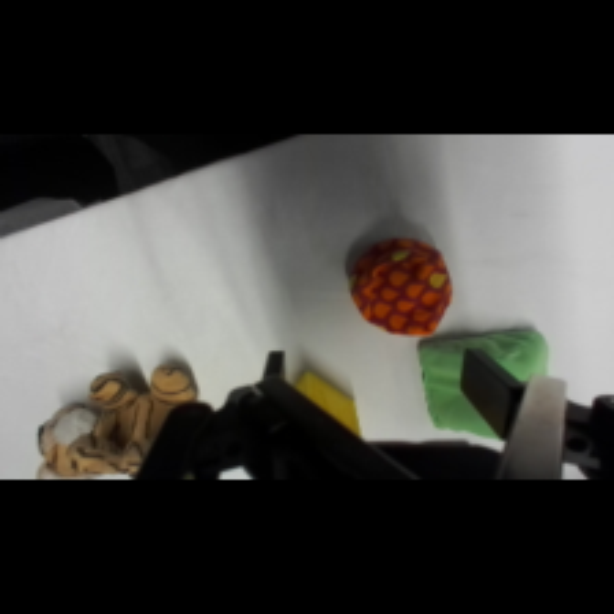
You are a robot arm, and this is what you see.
deeper of the red ball at <401, 286> and the yellow block at <330, 398>	The yellow block.
the green block at <442, 385> distance from viewpoint	0.277 meters.
the tan plush toy at <116, 418> depth from viewpoint	0.278 meters.
pixel <574, 322> observed depth	0.274 meters.
distance the yellow block at <330, 398> to the red ball at <401, 286>	0.115 meters.
depth reading for pixel <157, 253>	0.272 meters.
farthest of pixel <9, 448> and pixel <442, 209>	Pixel <9, 448>.
